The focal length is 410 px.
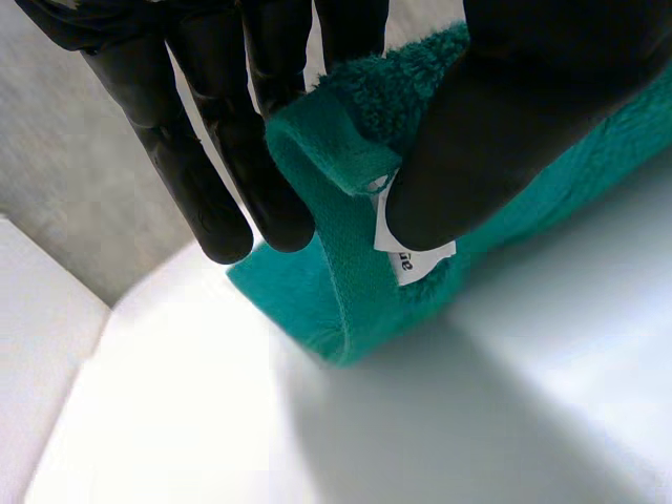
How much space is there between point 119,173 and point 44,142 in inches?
3.60

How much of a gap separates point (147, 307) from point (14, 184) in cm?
24.1

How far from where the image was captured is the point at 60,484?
28.8 centimetres

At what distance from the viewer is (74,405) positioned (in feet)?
1.270

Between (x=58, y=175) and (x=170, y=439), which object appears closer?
(x=170, y=439)

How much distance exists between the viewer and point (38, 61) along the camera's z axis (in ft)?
1.621

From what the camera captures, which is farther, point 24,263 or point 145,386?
point 24,263

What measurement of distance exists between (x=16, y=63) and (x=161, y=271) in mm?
302

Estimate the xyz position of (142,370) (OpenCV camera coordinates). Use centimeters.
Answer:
(-17.9, 10.5, 37.7)

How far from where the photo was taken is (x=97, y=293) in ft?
1.965

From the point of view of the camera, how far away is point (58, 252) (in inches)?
22.36

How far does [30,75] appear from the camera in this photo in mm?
496

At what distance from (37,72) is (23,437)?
41.9cm

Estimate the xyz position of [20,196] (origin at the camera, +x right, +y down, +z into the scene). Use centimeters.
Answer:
(-41.4, -7.7, 53.5)

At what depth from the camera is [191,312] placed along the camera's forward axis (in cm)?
42.5

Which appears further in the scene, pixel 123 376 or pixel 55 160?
pixel 55 160

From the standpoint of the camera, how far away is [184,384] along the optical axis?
31.7 centimetres

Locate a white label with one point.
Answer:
(416, 258)
